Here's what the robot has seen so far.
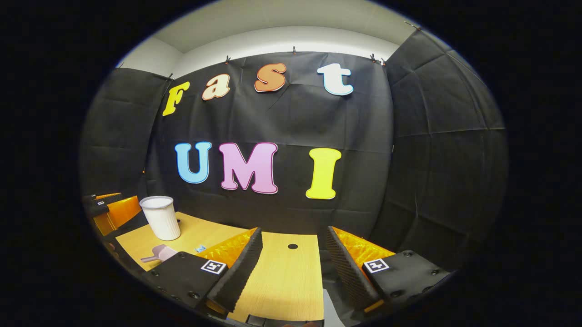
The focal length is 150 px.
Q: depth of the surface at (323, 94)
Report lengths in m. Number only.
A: 0.774
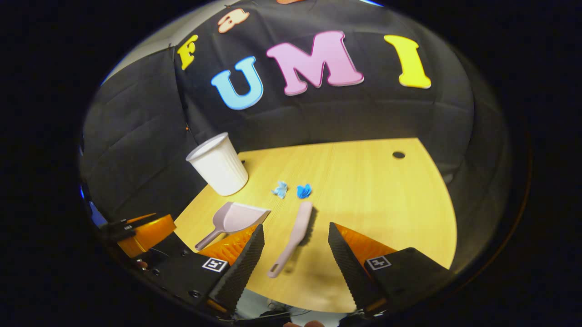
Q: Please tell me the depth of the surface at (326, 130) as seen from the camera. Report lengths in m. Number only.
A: 0.693
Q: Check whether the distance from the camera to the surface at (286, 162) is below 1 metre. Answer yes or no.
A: yes
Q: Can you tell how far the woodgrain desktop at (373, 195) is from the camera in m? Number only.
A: 0.381
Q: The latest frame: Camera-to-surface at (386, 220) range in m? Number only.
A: 0.297
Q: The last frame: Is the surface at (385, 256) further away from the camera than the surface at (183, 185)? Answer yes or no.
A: no
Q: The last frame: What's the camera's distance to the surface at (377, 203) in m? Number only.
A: 0.354
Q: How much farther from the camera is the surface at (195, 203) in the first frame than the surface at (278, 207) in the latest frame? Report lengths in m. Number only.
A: 0.407
